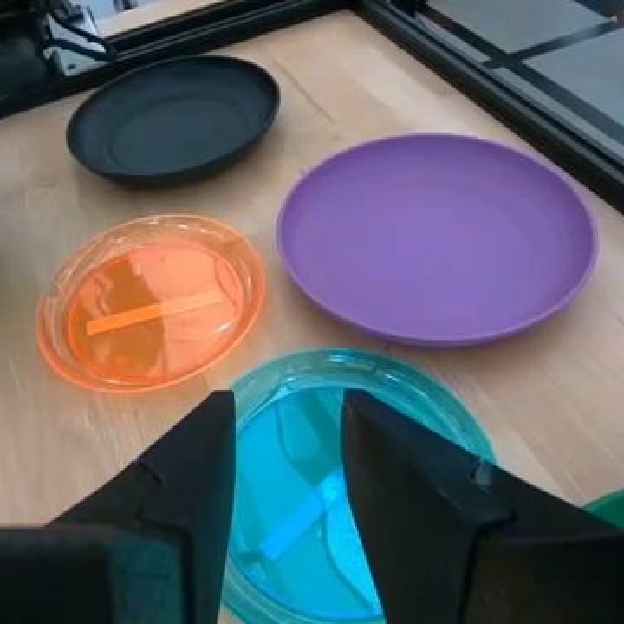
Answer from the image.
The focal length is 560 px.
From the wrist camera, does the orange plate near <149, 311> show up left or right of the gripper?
Left.
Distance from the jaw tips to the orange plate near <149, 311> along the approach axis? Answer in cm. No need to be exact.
Roughly 27 centimetres.
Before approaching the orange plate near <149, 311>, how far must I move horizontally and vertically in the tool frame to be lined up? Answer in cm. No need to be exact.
7 centimetres to the left and 8 centimetres down.
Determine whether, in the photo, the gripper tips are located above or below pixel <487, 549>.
Above.
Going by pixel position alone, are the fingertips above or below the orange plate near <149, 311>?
Below.
